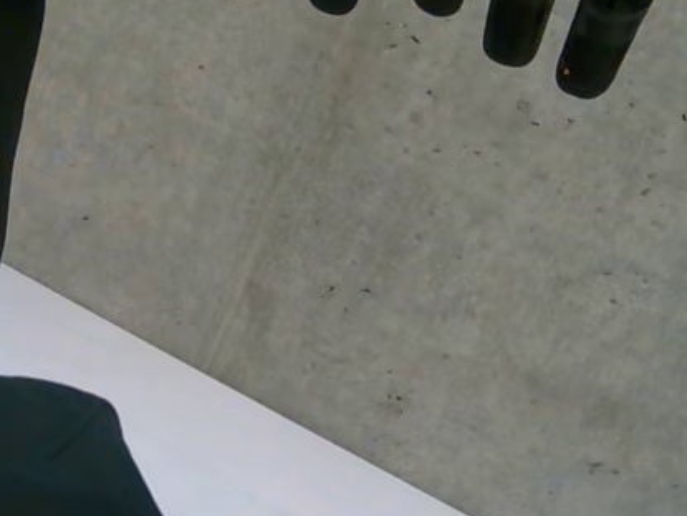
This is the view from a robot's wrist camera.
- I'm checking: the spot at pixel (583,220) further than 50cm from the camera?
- Yes
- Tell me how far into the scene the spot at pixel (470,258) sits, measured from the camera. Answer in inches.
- The depth of the spot at pixel (470,258) is 26.4in.
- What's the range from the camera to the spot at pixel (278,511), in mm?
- The spot at pixel (278,511) is at a depth of 544mm.
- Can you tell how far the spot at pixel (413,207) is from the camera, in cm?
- The range from the camera to the spot at pixel (413,207) is 68.0cm.
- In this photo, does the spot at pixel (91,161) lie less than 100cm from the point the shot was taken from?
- Yes
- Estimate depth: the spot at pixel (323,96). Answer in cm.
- The spot at pixel (323,96) appears at a camera distance of 69.2cm.
